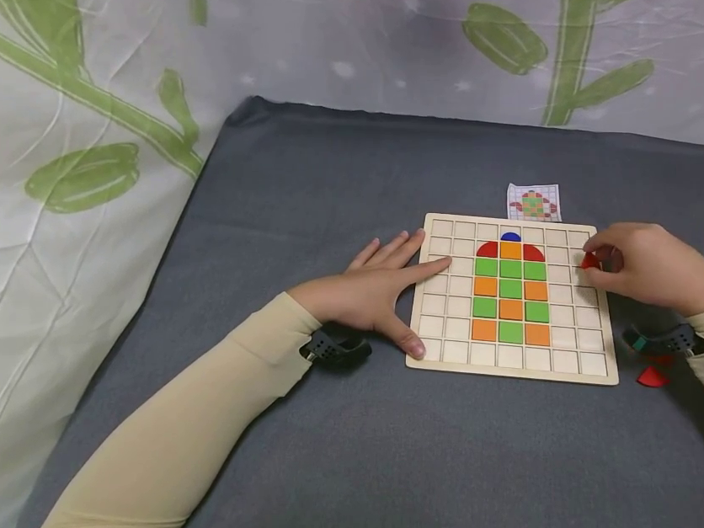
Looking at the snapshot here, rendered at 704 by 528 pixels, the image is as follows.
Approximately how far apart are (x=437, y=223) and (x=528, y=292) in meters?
0.15

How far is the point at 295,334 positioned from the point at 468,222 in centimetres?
27.1

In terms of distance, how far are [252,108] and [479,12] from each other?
381 millimetres

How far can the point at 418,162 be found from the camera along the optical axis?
1.911 feet

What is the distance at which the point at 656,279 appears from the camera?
1.106ft

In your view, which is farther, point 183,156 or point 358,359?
point 183,156

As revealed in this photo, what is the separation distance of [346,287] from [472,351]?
0.15 metres

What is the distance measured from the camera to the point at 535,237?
48.8 cm

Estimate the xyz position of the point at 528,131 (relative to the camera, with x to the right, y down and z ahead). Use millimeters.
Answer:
(265, -224, 579)

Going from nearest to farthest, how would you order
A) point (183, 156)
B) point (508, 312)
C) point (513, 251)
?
point (508, 312) → point (513, 251) → point (183, 156)

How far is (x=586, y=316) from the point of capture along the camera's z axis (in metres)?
0.43

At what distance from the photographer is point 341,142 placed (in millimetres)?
620

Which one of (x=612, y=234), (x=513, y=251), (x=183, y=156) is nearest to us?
(x=612, y=234)

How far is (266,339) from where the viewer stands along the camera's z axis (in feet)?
1.26

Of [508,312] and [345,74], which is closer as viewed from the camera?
[508,312]

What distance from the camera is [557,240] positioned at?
480 mm

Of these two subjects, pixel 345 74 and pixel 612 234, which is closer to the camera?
pixel 612 234

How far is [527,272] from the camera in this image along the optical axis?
463mm

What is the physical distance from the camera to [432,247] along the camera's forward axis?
50.1cm

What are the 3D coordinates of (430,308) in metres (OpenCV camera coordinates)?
(0.088, 0.057, 0.458)

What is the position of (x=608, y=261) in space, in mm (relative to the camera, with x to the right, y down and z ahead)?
(303, -2, 439)

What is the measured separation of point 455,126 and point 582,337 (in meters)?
0.39

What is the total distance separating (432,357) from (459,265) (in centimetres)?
12.7
